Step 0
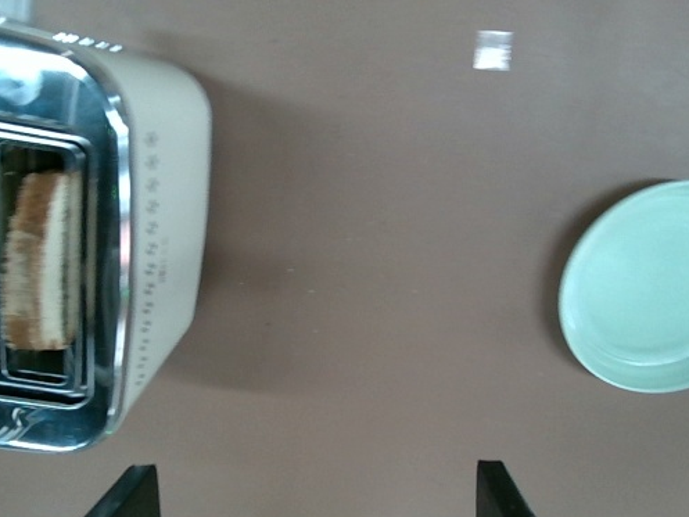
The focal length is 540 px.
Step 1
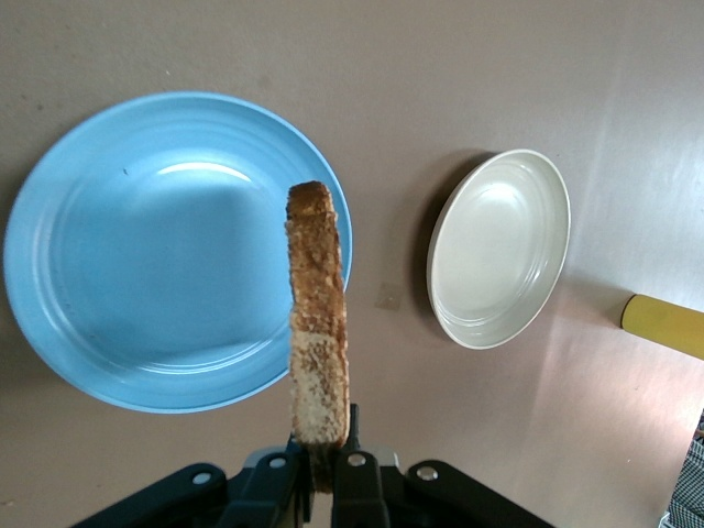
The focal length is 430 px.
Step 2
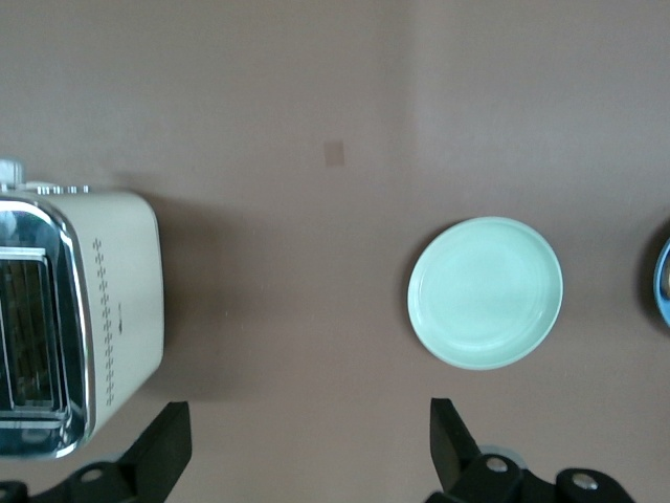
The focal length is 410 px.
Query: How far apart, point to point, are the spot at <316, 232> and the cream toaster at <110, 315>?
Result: 25 centimetres
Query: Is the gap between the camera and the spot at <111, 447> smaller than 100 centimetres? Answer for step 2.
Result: yes
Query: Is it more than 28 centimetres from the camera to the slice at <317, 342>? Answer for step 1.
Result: no
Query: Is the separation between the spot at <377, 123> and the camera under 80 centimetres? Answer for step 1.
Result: yes
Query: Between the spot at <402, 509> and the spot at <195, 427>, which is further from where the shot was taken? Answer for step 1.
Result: the spot at <195, 427>
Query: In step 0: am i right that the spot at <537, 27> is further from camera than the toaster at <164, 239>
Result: yes
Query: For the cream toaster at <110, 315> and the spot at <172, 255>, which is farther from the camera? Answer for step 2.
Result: the spot at <172, 255>
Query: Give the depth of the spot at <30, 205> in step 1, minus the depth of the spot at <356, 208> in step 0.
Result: -26 centimetres
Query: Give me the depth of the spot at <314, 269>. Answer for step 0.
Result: 49 centimetres
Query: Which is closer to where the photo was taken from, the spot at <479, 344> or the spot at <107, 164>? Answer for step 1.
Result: the spot at <107, 164>
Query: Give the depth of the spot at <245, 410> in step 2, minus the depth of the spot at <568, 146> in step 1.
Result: 10 centimetres
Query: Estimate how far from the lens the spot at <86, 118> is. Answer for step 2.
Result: 49 centimetres
